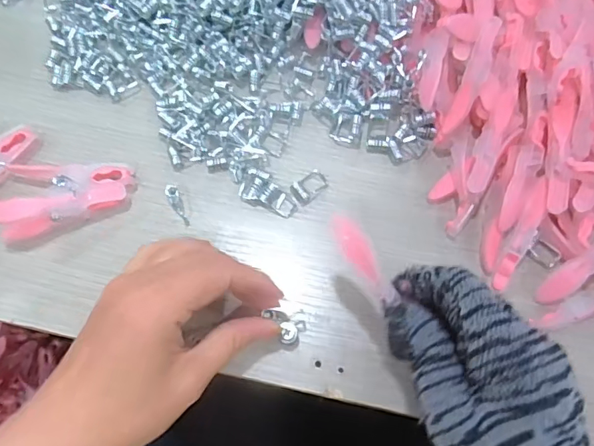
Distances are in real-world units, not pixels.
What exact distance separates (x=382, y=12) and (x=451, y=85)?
0.068 m

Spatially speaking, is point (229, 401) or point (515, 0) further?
point (229, 401)

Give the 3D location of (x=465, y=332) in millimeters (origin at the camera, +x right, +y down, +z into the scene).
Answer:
(75, 49, 220)

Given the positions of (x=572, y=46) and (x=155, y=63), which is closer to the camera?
(x=572, y=46)

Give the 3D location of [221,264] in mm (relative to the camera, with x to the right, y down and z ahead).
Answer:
(-37, 20, 244)

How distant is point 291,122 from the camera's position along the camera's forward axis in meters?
0.339

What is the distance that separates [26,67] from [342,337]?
0.949ft

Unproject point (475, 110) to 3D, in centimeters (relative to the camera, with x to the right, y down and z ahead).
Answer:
(11.5, -7.2, 32.1)

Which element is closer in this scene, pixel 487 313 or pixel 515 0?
pixel 487 313

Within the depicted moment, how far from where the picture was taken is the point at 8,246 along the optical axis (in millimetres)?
308

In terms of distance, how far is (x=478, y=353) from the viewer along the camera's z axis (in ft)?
0.703

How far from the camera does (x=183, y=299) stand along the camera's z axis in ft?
0.742

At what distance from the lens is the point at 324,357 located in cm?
28.5

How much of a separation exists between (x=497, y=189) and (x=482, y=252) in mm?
41

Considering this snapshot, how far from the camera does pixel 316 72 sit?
0.352 m

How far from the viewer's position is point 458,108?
31.9cm

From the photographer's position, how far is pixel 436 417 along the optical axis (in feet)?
0.721

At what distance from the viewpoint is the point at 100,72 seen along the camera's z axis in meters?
0.350

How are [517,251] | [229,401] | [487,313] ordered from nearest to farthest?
[487,313], [517,251], [229,401]

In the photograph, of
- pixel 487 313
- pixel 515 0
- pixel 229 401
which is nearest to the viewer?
pixel 487 313

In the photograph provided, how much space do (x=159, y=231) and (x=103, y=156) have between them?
2.62 inches

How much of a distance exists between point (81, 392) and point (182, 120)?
0.184 m

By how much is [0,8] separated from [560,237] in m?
0.426
